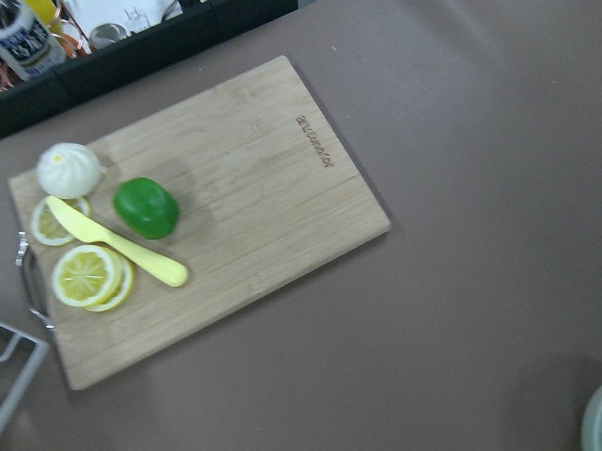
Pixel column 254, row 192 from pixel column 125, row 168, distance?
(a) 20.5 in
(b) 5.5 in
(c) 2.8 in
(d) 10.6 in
b
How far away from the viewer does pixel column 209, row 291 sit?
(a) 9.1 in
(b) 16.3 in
b
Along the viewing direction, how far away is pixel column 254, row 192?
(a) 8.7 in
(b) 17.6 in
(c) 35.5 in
b
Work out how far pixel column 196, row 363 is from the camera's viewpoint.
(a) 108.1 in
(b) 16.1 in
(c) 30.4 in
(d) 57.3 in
b
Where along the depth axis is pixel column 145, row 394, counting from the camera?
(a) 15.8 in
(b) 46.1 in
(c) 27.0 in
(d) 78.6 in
a
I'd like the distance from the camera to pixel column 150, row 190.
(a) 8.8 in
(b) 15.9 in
b
